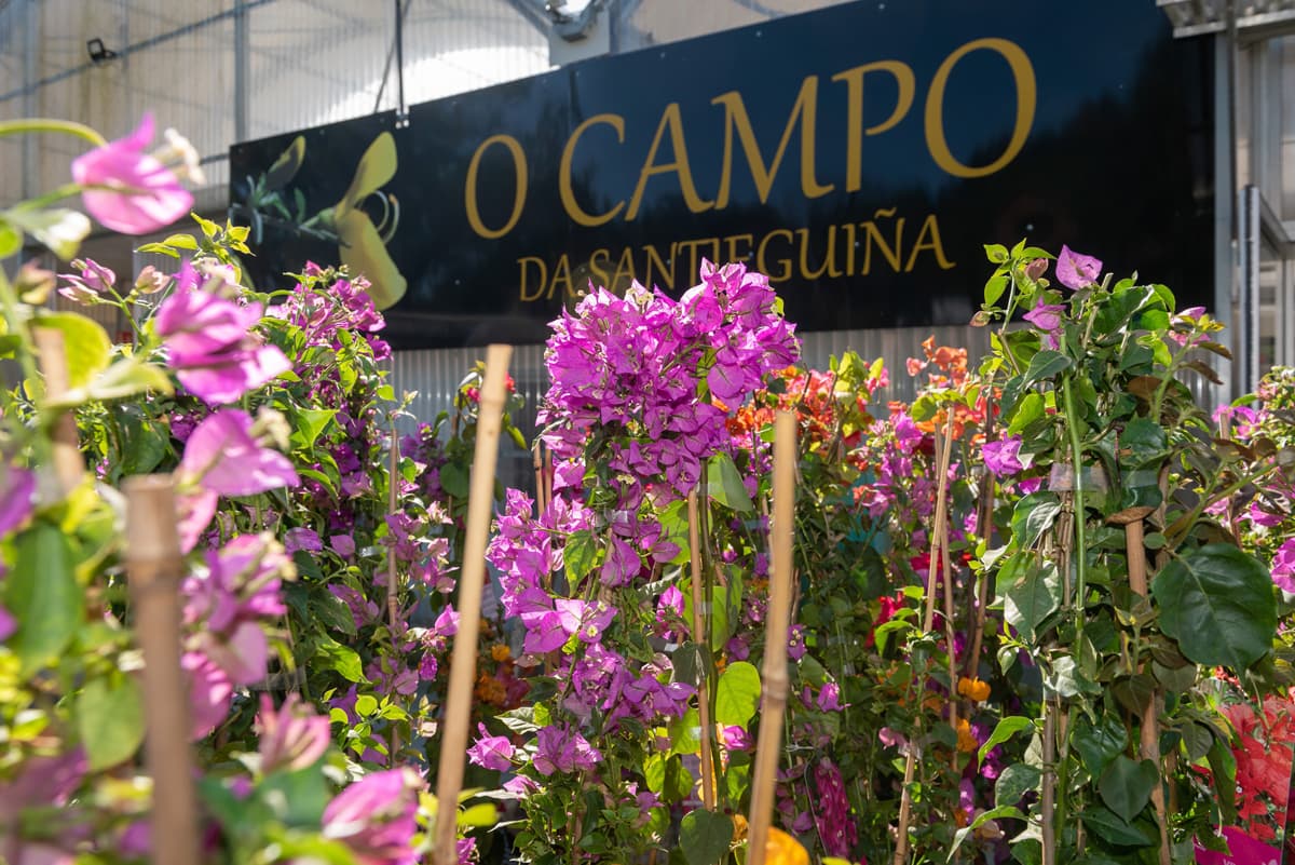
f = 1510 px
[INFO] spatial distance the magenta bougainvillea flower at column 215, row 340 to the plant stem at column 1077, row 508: 0.83 m
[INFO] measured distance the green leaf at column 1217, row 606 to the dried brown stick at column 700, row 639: 0.52 m
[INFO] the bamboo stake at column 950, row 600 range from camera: 1.93 m
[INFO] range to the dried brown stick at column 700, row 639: 1.58 m
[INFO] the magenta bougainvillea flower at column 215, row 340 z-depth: 0.79 m
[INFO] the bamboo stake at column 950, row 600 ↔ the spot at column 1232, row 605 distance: 0.64 m
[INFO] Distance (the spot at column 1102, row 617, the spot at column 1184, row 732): 0.13 m
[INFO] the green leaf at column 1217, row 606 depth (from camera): 1.31 m
